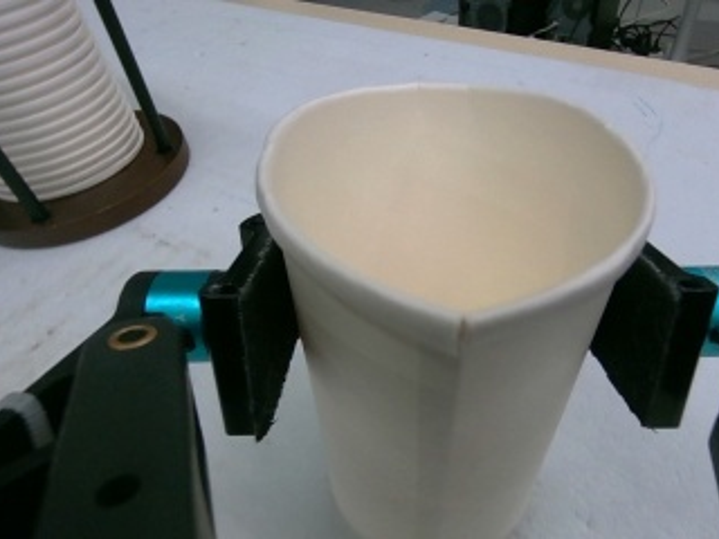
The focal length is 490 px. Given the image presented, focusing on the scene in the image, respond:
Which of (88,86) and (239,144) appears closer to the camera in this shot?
(88,86)

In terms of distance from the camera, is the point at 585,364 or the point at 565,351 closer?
the point at 565,351

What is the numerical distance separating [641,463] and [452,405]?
9.4 centimetres

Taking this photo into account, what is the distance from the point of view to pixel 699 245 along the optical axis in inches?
6.99

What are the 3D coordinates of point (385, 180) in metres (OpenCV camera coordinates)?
(0.006, -0.019, 0.105)

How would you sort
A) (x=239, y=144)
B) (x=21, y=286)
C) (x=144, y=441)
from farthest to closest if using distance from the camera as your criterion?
(x=239, y=144), (x=21, y=286), (x=144, y=441)

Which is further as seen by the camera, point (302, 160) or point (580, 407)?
point (580, 407)

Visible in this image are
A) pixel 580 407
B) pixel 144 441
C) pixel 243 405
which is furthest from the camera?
pixel 580 407

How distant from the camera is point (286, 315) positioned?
0.295ft

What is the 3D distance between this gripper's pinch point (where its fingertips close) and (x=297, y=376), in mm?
71

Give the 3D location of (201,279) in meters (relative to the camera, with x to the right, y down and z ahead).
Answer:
(-0.027, 0.002, 0.086)

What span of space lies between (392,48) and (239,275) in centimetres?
31.1

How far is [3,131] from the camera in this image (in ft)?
0.694

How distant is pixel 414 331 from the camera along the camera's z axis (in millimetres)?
60

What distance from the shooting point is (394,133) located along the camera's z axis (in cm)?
10.2

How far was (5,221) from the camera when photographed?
23.2 centimetres

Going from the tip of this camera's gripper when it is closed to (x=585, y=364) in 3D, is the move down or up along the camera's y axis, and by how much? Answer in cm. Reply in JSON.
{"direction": "down", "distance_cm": 2.4}

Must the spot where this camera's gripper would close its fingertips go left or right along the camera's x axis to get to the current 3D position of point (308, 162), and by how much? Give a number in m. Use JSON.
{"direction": "left", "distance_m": 0.027}

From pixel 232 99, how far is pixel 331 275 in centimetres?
28.6

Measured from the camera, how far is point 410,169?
0.106m

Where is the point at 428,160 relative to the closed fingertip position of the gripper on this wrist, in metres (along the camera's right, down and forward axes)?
(-0.003, -0.030, -0.005)

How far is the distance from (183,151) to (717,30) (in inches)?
84.63

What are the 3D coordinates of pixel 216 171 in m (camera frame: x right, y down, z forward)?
(-0.073, -0.051, 0.258)

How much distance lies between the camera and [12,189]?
215 mm

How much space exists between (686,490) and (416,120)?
11.7cm

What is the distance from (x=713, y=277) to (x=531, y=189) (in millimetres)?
37

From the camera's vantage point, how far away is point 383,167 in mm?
104
